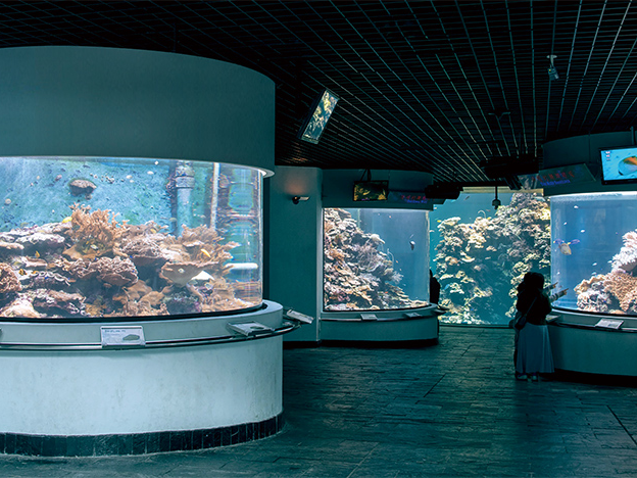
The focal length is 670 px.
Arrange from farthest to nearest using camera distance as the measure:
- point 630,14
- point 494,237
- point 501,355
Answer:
point 494,237 → point 501,355 → point 630,14

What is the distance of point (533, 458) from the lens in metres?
5.41

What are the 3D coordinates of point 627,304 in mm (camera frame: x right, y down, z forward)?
(4218, 899, 9115)

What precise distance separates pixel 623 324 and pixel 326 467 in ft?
18.6

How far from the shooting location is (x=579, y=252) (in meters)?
9.52

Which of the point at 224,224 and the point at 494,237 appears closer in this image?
the point at 224,224

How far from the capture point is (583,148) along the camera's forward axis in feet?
31.5

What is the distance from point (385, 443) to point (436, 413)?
4.80 feet

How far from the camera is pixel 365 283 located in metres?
13.4

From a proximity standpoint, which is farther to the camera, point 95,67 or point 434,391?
point 434,391

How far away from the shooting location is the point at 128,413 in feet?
17.7

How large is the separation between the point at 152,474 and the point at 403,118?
612cm

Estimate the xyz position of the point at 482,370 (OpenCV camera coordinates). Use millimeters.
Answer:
(2532, 2027, 10341)

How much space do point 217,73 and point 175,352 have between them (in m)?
2.41

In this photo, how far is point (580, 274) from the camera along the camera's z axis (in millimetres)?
9528

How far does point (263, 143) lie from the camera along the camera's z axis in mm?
6285

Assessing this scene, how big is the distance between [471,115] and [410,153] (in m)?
3.25

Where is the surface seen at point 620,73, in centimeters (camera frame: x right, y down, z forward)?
(318, -175, 704)

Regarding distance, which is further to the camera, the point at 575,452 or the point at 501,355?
the point at 501,355

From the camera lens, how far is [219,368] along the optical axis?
5.71m

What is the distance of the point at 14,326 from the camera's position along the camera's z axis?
17.5 feet

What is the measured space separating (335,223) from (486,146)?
3346 millimetres

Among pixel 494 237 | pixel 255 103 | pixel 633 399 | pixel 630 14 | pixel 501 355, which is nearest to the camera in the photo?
pixel 630 14
